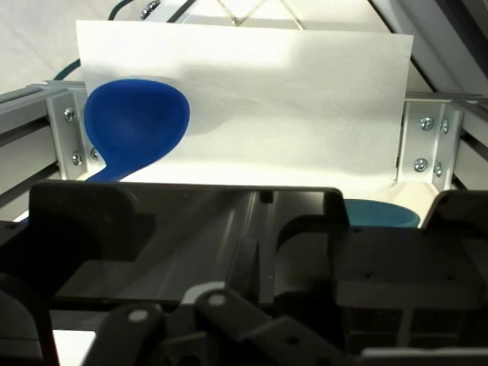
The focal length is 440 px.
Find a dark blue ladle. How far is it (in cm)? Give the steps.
Location: (138, 109)
Edge pixels: (86, 132), (187, 124)
Apparent span = √((187 − 86)² + (132 − 124)²) = 101 px
Real span ≈ 8.2 cm
Distance from the camera = focal length × real span / apparent span = 440 × 8.2 / 101 = 35.7 cm
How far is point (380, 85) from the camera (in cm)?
39.1
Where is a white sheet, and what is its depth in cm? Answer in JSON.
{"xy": [292, 93], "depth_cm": 39.5}
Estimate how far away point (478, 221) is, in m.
0.195
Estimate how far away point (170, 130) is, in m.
0.373
